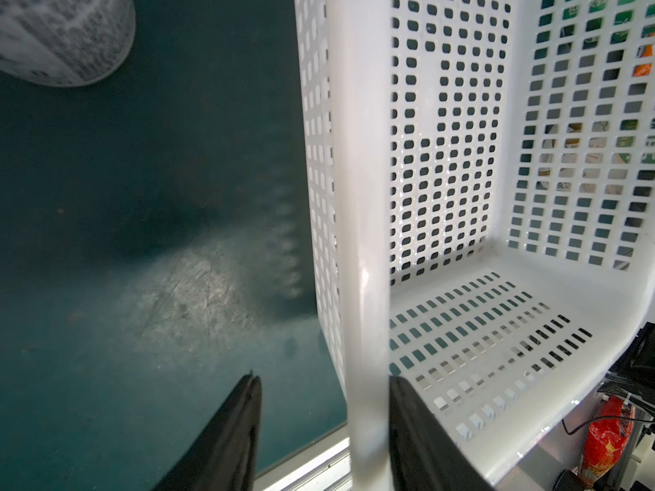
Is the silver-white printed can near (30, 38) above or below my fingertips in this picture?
Above.

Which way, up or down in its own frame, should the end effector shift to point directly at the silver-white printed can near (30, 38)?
Up.

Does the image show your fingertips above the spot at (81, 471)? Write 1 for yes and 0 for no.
1.

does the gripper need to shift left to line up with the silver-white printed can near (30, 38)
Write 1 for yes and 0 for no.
1

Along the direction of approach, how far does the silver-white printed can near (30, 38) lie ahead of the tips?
2.1 centimeters.

